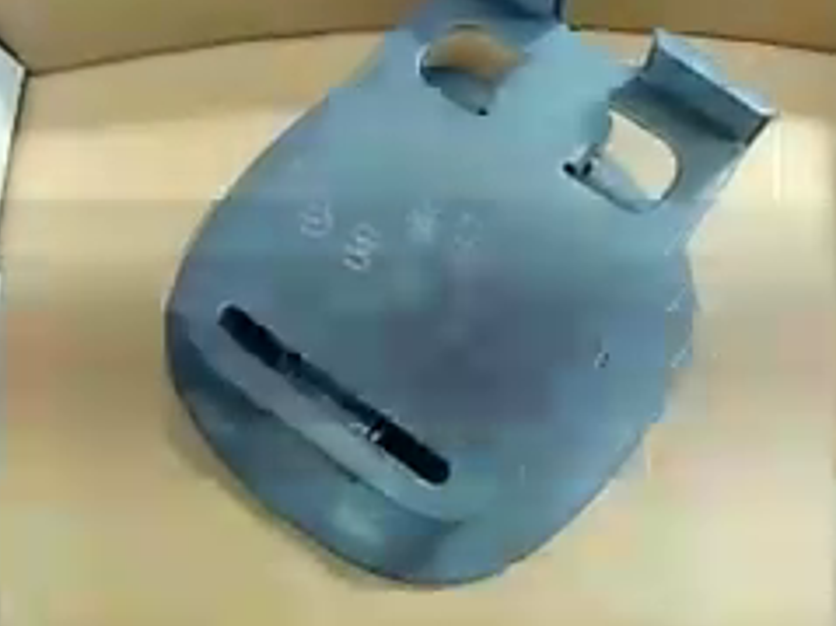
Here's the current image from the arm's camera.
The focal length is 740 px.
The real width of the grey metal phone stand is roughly 2.7 inches.
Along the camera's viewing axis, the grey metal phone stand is 4.0 inches out.
